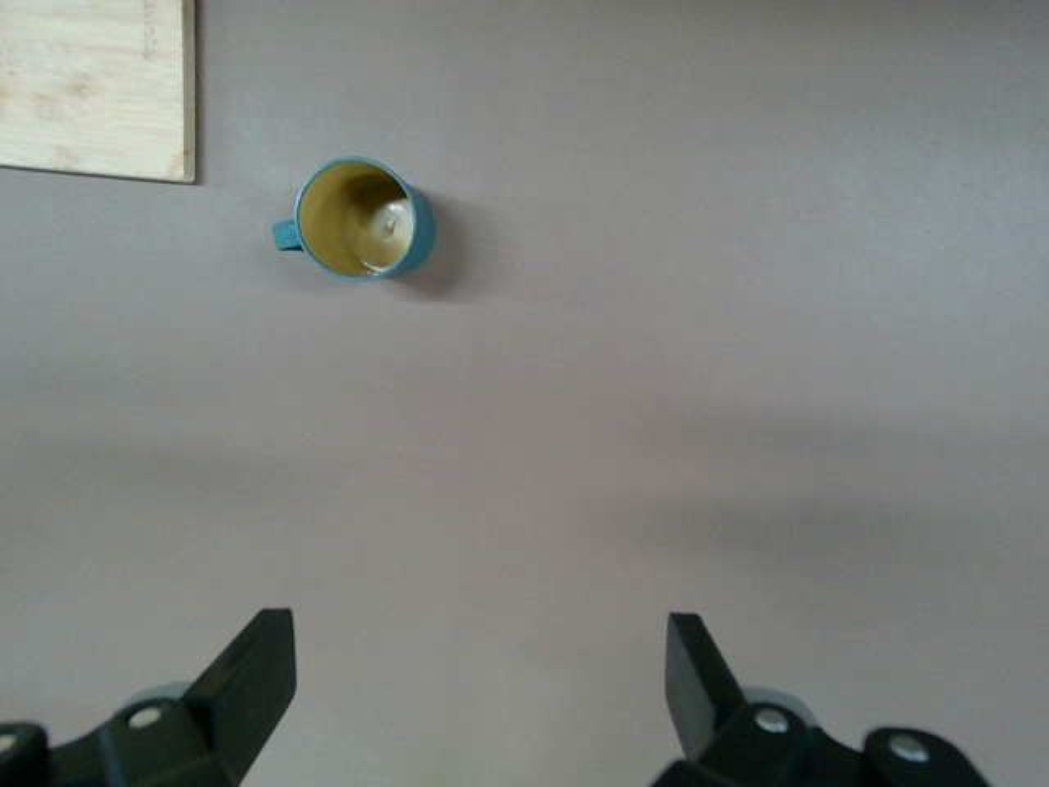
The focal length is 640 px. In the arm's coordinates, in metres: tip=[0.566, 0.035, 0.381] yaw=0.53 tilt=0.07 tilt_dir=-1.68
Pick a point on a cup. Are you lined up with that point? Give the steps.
Cup: pixel (363, 222)
Where the gripper would land: (529, 390)
Gap right in the image ≈ -0.133 m
Gap up in the image ≈ 0.141 m
Image right, in the arm's axes = (cos(yaw), sin(yaw)) = (cos(0.53), sin(0.53)) = (0.863, 0.506)
Image up, in the arm's axes = (-sin(yaw), cos(yaw)) = (-0.506, 0.863)
Move = gap right × image right + gap up × image up = -0.133 × (0.863, 0.506) + 0.141 × (-0.506, 0.863) = (-0.186, 0.054) m
New position = tip + move = (0.566, 0.035) + (-0.186, 0.054) = (0.380, 0.089) m
Length of the move = √((-0.186)² + 0.054²) = 0.194 m
Lined up (within 0.02 m)? 0.194 ≥ 0.02, so no
